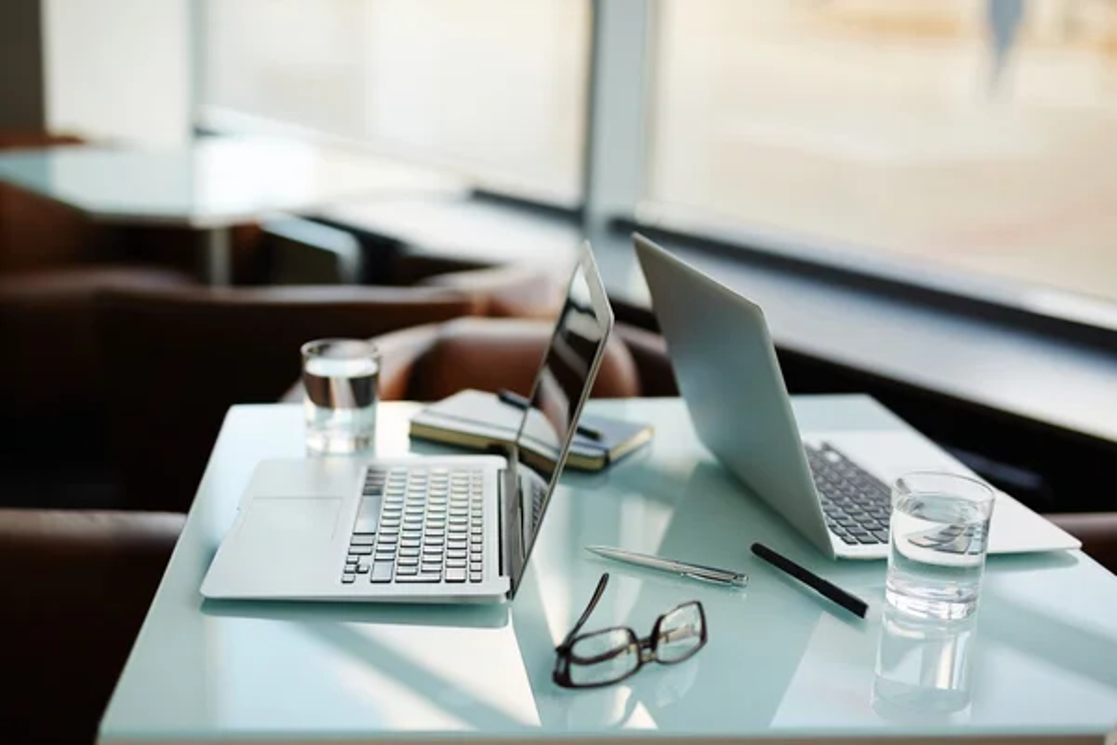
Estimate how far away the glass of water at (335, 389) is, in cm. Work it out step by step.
Edge pixels: (340, 338), (340, 455)
Actual span across the view ≈ 13.8 cm
Span in pixels = 455 − 338 = 117 px
Focal length ≈ 1410 px
Distance from the camera = focal length × actual span ÷ span in pixels = 1410 × 13.8 ÷ 117 = 166.3 cm
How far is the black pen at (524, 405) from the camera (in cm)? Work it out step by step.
Edge pixels: (497, 392), (601, 439)
Actual span across the view ≈ 15.2 cm
Span in pixels = √((601 − 497)² + (439 − 392)²) = 114 px
Distance from the camera = focal length × actual span ÷ span in pixels = 1410 × 15.2 ÷ 114 = 188.0 cm
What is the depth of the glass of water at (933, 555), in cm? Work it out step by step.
Edge pixels: (939, 471), (939, 620)
Actual span across the view ≈ 13.2 cm
Span in pixels = 620 − 471 = 149 px
Distance from the camera = focal length × actual span ÷ span in pixels = 1410 × 13.2 ÷ 149 = 124.9 cm
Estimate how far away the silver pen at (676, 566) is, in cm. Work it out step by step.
Edge pixels: (587, 549), (747, 582)
Actual span across the view ≈ 15.6 cm
Span in pixels = √((747 − 587)² + (582 − 549)²) = 163 px
Distance from the camera = focal length × actual span ÷ span in pixels = 1410 × 15.6 ÷ 163 = 134.9 cm
